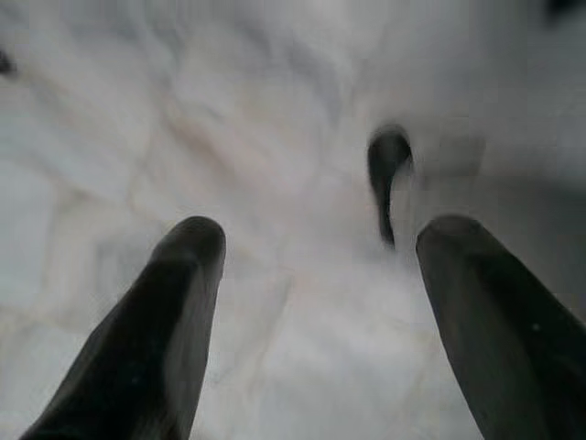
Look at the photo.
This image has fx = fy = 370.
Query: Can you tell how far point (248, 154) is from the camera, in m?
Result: Along the camera's viewing axis, point (248, 154) is 0.538 meters out.
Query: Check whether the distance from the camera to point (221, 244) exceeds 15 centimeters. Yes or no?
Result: No
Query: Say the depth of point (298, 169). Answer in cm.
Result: Point (298, 169) has a depth from the camera of 53.7 centimeters.
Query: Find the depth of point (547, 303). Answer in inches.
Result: Seen from the camera, point (547, 303) lies at a depth of 2.5 inches.
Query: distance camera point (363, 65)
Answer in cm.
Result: In this image, the depth of point (363, 65) is roughly 49.9 centimeters.
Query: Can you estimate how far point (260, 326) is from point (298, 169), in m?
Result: From point (298, 169) to point (260, 326) it is 0.259 meters.
